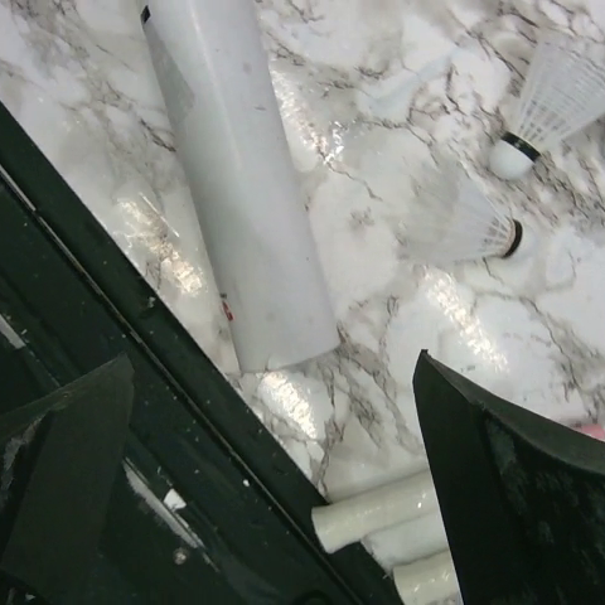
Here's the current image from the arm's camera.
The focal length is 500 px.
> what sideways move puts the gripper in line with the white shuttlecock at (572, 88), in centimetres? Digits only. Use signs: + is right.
+17.0
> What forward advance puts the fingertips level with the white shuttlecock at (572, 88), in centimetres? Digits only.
19.5
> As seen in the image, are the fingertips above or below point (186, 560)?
above
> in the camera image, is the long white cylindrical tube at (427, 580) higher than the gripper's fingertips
no
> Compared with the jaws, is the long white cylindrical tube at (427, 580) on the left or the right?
right
